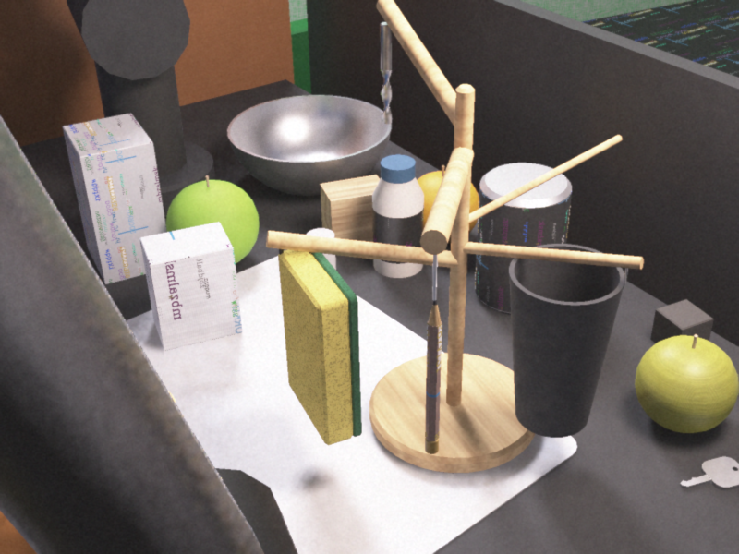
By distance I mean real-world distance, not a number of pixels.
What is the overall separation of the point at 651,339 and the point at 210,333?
358mm

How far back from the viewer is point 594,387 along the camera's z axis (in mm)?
610

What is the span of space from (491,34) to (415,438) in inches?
19.01

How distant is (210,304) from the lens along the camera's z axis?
764 millimetres

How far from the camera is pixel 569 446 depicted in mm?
669

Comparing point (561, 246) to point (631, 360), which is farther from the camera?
point (631, 360)

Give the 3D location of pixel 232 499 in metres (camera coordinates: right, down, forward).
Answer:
(-0.054, 0.087, 0.375)

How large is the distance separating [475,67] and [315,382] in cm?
52.3

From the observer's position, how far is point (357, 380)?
59.4 centimetres

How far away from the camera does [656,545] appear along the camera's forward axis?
0.59 m

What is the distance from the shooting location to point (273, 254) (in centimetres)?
89.7

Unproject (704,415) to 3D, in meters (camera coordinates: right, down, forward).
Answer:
(0.226, 0.093, 0.646)

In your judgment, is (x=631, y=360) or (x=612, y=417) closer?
(x=612, y=417)

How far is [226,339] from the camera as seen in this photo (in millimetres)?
783

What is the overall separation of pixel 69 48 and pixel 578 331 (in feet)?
2.50

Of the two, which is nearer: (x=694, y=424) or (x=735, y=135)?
(x=694, y=424)

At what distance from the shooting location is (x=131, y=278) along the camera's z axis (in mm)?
867
